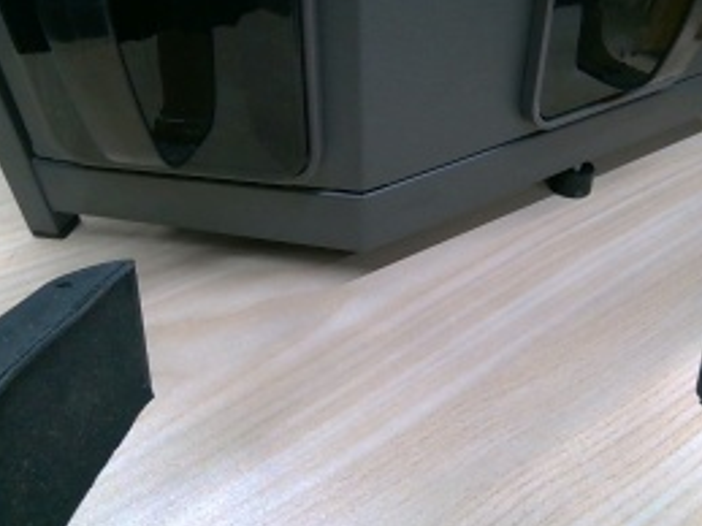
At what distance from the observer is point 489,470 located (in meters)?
0.188

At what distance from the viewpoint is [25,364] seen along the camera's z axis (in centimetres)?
7.4

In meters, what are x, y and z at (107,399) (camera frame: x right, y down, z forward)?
(-0.037, 0.021, 0.092)

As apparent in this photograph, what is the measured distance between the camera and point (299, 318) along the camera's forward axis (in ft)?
0.806

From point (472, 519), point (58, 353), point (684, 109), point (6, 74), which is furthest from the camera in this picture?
point (684, 109)

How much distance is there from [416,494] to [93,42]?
190 mm

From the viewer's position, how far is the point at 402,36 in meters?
0.210

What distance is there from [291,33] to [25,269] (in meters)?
0.169

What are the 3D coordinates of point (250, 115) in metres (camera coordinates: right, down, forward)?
(-0.038, -0.056, 0.226)

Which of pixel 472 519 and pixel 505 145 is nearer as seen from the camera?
pixel 472 519

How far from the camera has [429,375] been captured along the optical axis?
220 mm

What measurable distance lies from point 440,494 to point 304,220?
12.5cm

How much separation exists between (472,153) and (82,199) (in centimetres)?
18.3

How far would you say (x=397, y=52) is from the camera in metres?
0.213

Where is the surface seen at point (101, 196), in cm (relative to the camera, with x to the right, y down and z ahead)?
(-11.6, -3.1, 27.7)

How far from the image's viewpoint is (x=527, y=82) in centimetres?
25.9

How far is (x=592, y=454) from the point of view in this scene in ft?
0.628

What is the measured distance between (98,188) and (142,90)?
0.232ft

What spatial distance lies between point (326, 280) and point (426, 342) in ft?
0.187

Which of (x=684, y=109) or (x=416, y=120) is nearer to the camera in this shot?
(x=416, y=120)

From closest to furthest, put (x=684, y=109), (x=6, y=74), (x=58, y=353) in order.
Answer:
(x=58, y=353) < (x=6, y=74) < (x=684, y=109)

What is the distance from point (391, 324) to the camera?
0.243 meters
